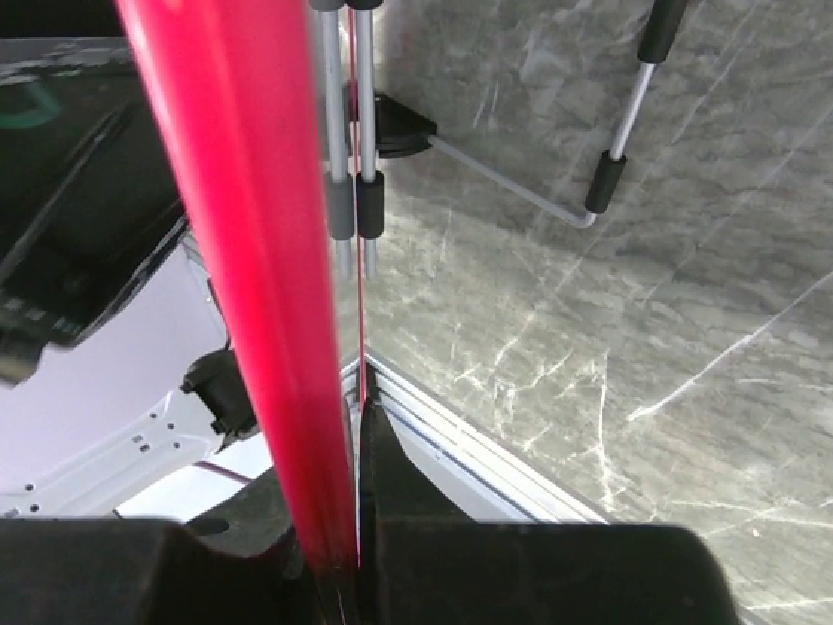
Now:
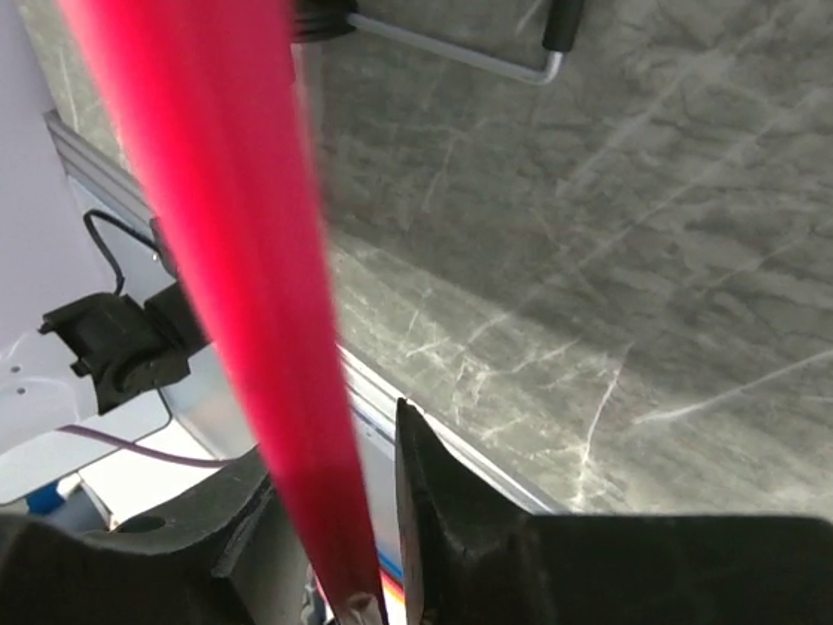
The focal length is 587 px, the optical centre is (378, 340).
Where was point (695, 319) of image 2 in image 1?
[644, 325]
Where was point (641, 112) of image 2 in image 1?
[564, 173]
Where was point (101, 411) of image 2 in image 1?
[220, 449]
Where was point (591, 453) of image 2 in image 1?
[606, 452]
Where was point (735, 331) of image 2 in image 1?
[674, 331]
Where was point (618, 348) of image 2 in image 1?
[599, 356]
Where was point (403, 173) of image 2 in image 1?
[423, 233]
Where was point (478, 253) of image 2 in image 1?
[486, 290]
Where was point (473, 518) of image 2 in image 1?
on the gripper
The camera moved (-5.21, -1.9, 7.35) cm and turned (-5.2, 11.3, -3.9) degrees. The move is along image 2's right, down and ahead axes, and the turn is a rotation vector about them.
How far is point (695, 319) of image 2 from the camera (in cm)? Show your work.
Match in image 1: (644, 325)
Lens distortion: small
Without the rotation = (644, 325) rotated by (5.2, -11.3, 3.9) degrees = (517, 287)
Parallax in x = 517 - 695 = -178 px
Pixels from centre = 517 - 378 = 139 px
Depth = (focal length * move right - pixels from centre * move ahead) / parallax = (587 * (-5.21) - 139 * 7.35) / (-178) = (-3058.27 - 1021.65) / (-178) = -4079.92 / (-178) = 22.9 cm
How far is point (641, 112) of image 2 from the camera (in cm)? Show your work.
Match in image 1: (564, 173)
Lens distortion: small
Without the rotation = (564, 173) rotated by (5.2, -11.3, 3.9) degrees = (458, 132)
Parallax in x = 458 - 641 = -183 px
Pixels from centre = 458 - 378 = 80 px
Depth = (focal length * move right - pixels from centre * move ahead) / parallax = (587 * (-5.21) - 80 * 7.35) / (-183) = (-3058.27 - 588) / (-183) = -3646.27 / (-183) = 19.9 cm
